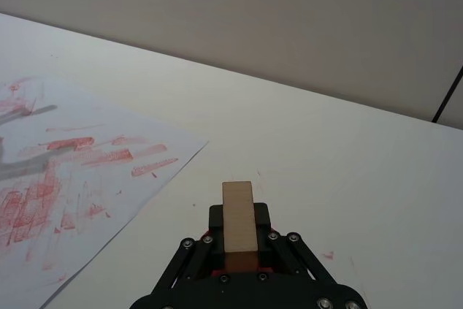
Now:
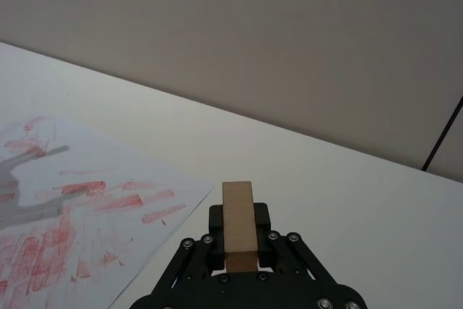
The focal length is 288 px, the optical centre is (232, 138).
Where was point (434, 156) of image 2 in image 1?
[447, 108]
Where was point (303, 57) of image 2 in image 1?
[304, 3]
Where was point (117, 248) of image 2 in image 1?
[104, 200]
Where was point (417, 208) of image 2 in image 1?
[427, 159]
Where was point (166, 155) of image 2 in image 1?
[159, 111]
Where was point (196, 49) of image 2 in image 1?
[190, 2]
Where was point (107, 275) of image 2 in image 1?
[93, 226]
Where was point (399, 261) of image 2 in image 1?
[408, 211]
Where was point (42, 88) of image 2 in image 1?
[30, 51]
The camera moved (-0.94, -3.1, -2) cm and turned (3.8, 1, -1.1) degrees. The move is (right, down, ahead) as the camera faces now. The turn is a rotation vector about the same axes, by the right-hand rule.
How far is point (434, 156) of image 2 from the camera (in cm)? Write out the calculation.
Match in image 1: (447, 108)
Lens distortion: small
With the camera's turn undone = (447, 108) rotated by (-3.8, -1, 1.1) degrees = (439, 131)
Parallax in y = 131 - 156 = -25 px
Pixels from centre = 131 - 138 = -7 px
Depth = (focal length · move down - pixels from centre · move ahead) / parallax = (288 · (-3.1) - (-7) · (-2)) / (-25) = (-892.8 - 14) / (-25) = -906.8 / (-25) = 36.3 cm
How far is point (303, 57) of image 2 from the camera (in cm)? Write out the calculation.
Match in image 1: (304, 3)
Lens distortion: small
With the camera's turn undone = (304, 3) rotated by (-3.8, -1, 1.1) degrees = (299, 27)
Parallax in y = 27 - 57 = -30 px
Pixels from centre = 27 - 138 = -111 px
Depth = (focal length · move down - pixels from centre · move ahead) / parallax = (288 · (-3.1) - (-111) · (-2)) / (-30) = (-892.8 - 222) / (-30) = -1114.8 / (-30) = 37.2 cm
